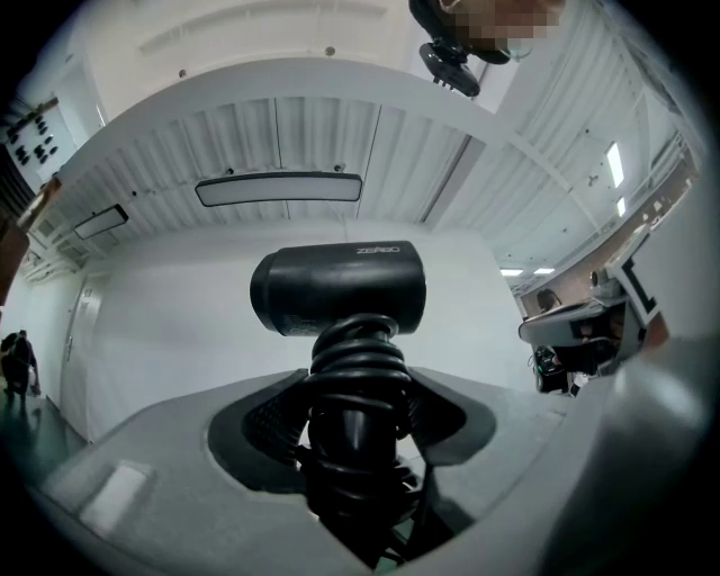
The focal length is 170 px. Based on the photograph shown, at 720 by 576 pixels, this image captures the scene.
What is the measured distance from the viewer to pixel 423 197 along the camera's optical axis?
170.3cm

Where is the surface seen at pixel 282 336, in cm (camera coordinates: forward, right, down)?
(112.3, -54.1, 36.6)

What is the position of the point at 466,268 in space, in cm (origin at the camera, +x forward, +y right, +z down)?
(177.0, 123.6, -20.0)

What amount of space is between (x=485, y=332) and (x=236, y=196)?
2.401 m

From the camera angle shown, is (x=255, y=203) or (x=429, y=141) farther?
(x=255, y=203)

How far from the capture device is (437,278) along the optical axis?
1.608 meters

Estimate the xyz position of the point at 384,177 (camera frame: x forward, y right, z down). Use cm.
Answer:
(144.3, 23.7, -102.8)

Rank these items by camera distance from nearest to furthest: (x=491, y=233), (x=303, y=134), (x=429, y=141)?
(x=303, y=134) → (x=429, y=141) → (x=491, y=233)

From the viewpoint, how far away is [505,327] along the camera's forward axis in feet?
4.812

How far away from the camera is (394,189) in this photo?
1.584 m

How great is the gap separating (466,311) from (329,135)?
1.936 m

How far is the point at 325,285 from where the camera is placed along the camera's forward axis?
111 mm

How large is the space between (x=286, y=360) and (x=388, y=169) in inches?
70.40

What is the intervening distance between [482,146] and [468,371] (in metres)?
1.950

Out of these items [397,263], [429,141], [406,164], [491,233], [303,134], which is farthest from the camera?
[491,233]

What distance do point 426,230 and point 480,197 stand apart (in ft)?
2.763

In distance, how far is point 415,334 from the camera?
128.9 cm

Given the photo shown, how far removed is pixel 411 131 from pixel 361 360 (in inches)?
66.23

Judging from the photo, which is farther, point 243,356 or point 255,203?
point 255,203

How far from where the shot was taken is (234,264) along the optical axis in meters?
1.325

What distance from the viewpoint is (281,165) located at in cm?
118.1

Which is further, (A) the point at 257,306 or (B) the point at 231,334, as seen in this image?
(B) the point at 231,334

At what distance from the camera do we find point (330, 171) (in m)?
1.316
